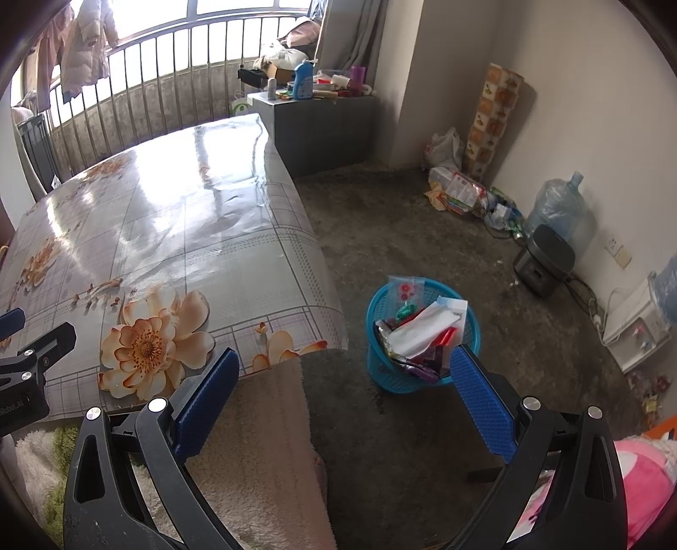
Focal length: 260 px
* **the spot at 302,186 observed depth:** 115.4 centimeters
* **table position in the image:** 178,237
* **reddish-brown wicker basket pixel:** not visible
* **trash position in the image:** 423,330
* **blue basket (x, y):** 383,334
